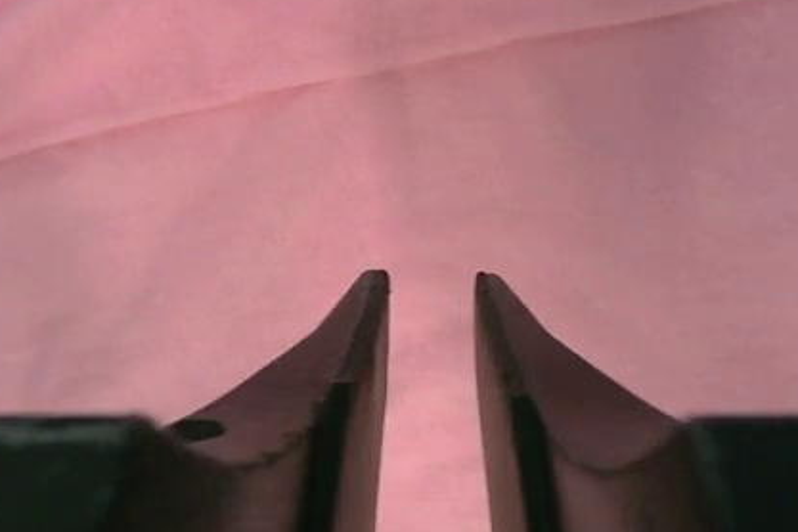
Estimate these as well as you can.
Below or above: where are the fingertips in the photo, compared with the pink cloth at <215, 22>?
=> below
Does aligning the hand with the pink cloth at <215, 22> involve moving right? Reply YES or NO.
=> NO
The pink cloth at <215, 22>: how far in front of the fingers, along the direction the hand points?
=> around 100 mm
